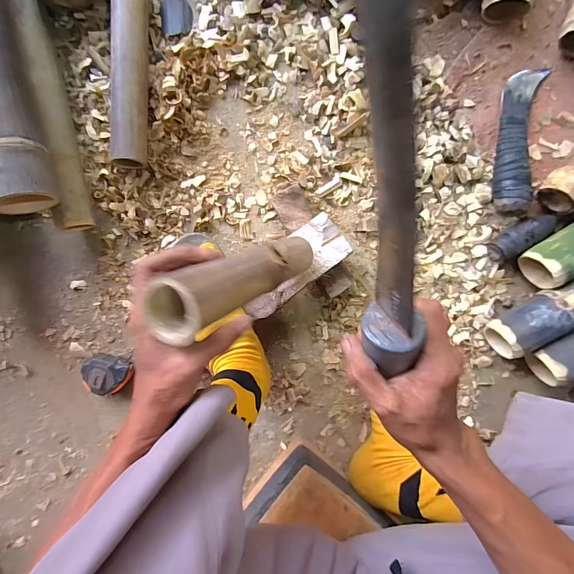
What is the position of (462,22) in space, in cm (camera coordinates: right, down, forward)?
(24.0, -36.8, 51.6)

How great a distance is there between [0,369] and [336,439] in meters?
0.526

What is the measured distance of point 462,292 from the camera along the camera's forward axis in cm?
54.6

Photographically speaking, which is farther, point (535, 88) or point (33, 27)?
point (535, 88)

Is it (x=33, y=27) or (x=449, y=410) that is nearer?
(x=449, y=410)

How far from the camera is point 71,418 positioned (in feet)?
1.771

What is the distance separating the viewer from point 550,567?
0.265 metres

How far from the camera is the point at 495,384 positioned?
0.564m

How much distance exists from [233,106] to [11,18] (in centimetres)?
29.0

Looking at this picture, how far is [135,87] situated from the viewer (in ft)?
1.451

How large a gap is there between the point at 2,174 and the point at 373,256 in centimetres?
48.2

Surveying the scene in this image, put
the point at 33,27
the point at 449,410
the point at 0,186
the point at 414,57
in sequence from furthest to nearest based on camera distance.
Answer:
the point at 414,57 > the point at 33,27 > the point at 0,186 > the point at 449,410

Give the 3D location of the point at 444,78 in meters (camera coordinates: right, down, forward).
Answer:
(0.216, -0.292, 0.518)

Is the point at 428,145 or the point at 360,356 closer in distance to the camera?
the point at 360,356

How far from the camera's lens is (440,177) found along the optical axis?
527mm

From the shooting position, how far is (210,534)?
20.3cm

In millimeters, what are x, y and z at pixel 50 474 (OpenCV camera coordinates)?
(-375, 296, 543)

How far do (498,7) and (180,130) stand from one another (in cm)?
44.4

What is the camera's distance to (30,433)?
537mm

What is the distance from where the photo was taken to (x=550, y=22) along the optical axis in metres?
0.516

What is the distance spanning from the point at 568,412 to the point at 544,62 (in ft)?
1.506

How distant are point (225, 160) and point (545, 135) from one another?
1.470 ft

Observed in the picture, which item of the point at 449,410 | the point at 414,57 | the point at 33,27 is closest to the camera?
the point at 449,410
